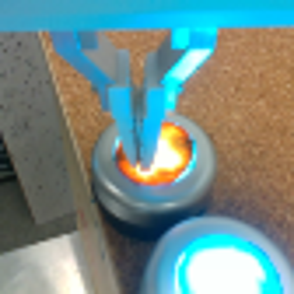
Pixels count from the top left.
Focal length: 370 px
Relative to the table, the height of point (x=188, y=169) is 4 centimetres.
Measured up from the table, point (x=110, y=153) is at 4 centimetres.
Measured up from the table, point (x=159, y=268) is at 4 centimetres.
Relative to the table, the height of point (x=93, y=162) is 3 centimetres.
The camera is 19 centimetres above the table.
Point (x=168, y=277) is 4 centimetres above the table.
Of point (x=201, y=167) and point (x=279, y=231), point (x=201, y=167) is higher.
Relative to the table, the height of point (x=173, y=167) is 4 centimetres.
